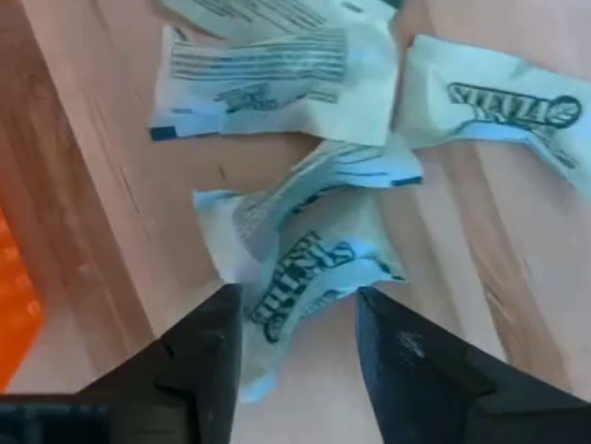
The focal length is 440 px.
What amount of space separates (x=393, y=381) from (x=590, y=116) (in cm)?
8.3

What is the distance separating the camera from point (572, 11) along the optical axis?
0.120m

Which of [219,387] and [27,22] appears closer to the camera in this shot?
[219,387]

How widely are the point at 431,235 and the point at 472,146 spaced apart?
0.025 meters

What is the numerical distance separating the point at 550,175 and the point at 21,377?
0.149m

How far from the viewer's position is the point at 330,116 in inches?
4.23

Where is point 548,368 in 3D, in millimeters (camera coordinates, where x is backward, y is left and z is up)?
(-123, -68, -40)

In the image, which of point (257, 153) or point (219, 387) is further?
point (257, 153)

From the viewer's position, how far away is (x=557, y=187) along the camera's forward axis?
12.1 centimetres

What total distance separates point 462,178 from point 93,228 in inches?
3.79

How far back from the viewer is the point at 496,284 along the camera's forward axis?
0.121m

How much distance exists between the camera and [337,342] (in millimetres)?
117

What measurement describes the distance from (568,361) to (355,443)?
0.204 ft

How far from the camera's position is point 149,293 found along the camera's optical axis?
0.112 m

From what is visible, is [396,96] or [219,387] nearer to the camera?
[219,387]

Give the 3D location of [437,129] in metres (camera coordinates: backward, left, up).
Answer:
(-0.112, -0.035, 0.023)

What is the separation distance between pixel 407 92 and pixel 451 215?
0.110ft

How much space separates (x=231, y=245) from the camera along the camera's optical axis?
0.108m

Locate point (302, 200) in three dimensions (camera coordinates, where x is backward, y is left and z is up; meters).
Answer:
(-0.110, -0.001, 0.005)

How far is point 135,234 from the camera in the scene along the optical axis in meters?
0.111

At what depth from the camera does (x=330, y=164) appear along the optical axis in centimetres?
10.7
